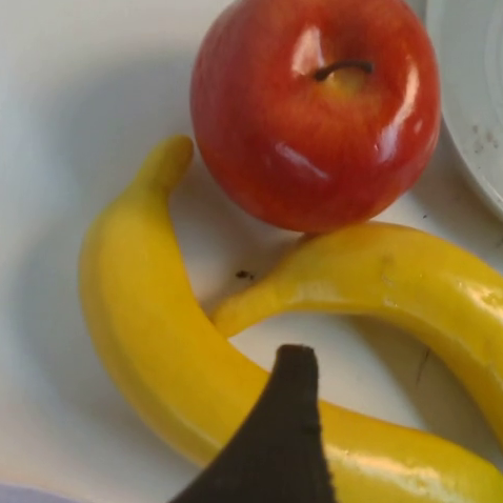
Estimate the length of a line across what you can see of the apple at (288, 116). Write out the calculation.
Real span ≈ 7.2 cm
Endpoints: (192, 116), (439, 116)
Span in pixels = 439 − 192 = 247 px
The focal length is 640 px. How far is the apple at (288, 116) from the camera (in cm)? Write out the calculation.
Depth = focal length × real span ÷ span in pixels = 640 × 7.2 ÷ 247 = 18.7 cm
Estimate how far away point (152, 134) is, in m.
0.244
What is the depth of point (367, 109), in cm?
17.4
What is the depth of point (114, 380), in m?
0.201
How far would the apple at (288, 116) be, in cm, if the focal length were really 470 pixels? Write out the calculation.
Depth = focal length × real span ÷ span in pixels = 470 × 7.2 ÷ 247 = 13.7 cm
